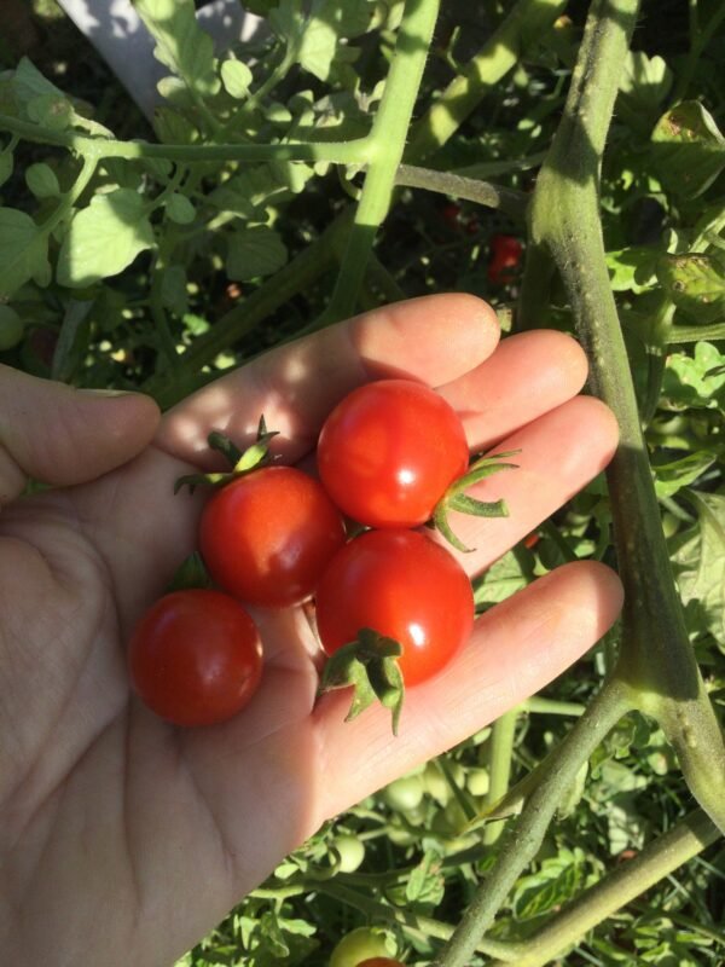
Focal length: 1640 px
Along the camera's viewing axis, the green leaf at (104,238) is 32.6 centimeters out.
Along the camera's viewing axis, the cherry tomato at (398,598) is 31.6 centimeters out.
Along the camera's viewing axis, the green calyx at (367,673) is 30.4 centimeters out.
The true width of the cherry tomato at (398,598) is 2.9 centimeters.
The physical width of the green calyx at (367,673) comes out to 1.7 centimeters.
